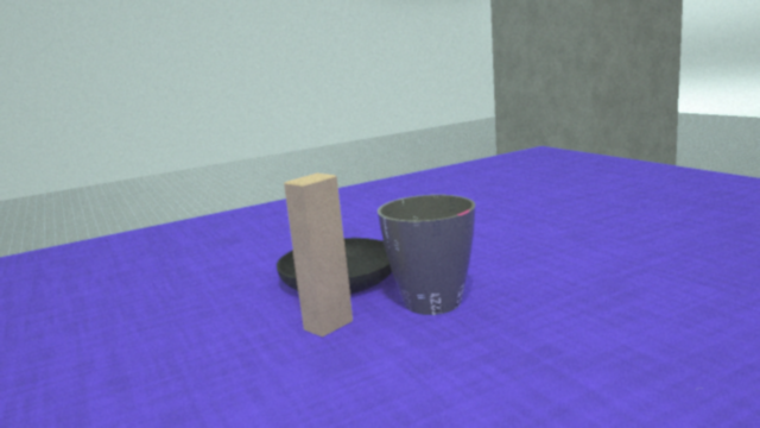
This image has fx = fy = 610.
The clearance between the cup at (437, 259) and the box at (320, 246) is 2.4 cm.
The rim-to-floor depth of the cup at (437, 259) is 6.1 cm.
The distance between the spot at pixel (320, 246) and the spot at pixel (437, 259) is 6.8 cm.
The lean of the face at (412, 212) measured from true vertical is 6 degrees.
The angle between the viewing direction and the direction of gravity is 74 degrees.
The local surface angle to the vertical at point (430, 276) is 12 degrees.
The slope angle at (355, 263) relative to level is 0 degrees.
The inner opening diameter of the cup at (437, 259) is 5.6 cm.
